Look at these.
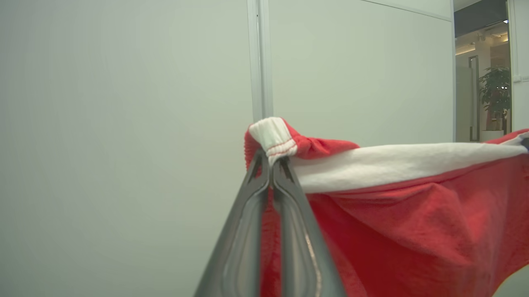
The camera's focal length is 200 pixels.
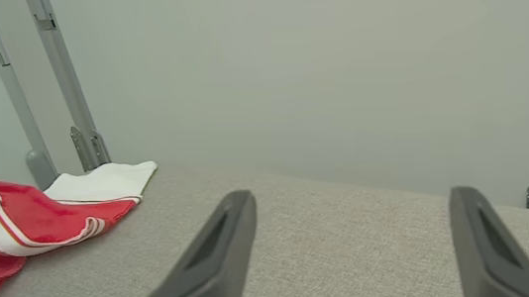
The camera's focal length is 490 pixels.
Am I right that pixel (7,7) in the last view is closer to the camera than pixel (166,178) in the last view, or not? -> no
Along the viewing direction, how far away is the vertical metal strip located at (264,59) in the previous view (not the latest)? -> approximately 66.3 centimetres
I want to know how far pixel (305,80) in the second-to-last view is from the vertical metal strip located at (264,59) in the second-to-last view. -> approximately 16.4 centimetres
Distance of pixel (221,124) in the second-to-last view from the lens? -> approximately 61.5 centimetres
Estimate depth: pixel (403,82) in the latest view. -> approximately 71.0 centimetres
